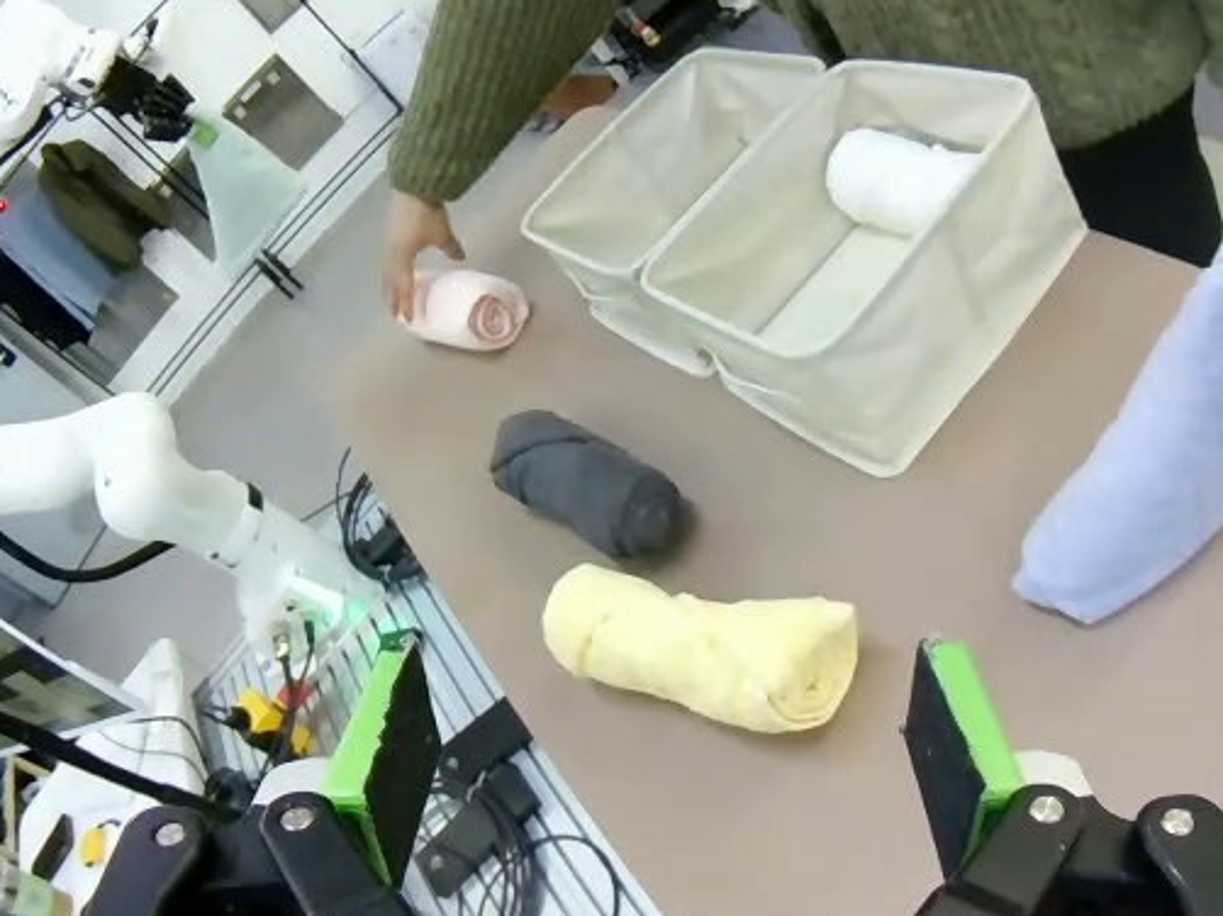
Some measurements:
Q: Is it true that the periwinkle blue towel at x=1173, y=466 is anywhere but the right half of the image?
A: no
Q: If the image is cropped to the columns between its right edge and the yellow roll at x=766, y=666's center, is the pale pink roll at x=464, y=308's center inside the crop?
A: no
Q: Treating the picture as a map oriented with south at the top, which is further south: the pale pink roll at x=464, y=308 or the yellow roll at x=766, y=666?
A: the pale pink roll
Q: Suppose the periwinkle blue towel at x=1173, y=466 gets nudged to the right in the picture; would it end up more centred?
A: no
